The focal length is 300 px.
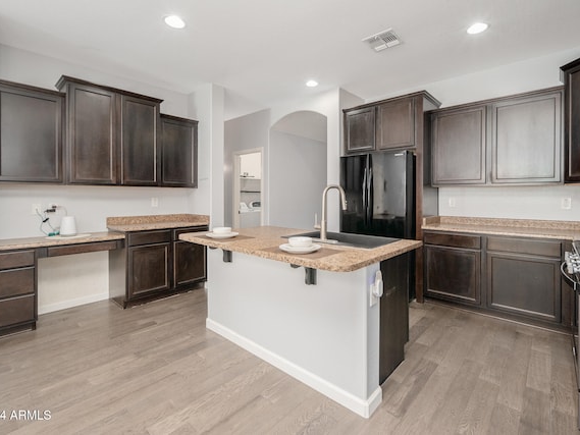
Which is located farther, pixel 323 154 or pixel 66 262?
pixel 323 154

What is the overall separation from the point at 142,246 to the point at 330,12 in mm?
2999

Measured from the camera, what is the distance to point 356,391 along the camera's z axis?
1.74 m

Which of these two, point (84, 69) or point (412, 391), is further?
point (84, 69)

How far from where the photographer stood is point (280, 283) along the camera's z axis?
2.18 m

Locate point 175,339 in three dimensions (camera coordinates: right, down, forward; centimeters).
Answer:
(-97, 105, 266)

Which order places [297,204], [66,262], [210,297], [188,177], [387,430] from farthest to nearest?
1. [297,204]
2. [188,177]
3. [66,262]
4. [210,297]
5. [387,430]

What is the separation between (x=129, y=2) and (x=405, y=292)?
9.94 ft

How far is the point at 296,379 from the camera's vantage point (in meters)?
2.05

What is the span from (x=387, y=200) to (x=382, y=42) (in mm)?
1595

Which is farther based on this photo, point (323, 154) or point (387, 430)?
point (323, 154)

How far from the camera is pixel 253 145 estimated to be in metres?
5.63

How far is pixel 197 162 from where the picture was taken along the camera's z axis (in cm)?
428

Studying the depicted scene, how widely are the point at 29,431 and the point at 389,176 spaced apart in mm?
3424

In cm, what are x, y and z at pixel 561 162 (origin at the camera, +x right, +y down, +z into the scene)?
(254, -52, 274)

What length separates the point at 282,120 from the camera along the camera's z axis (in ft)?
16.8

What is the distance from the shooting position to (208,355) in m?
2.39

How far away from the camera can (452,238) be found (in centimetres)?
318

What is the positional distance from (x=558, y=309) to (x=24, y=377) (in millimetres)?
4177

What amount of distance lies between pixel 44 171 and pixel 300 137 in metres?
4.11

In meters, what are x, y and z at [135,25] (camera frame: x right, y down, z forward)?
(-1.35, -1.67, 2.73)

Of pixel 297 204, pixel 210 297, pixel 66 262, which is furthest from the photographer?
pixel 297 204

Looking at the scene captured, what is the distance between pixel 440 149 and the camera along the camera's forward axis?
348 centimetres
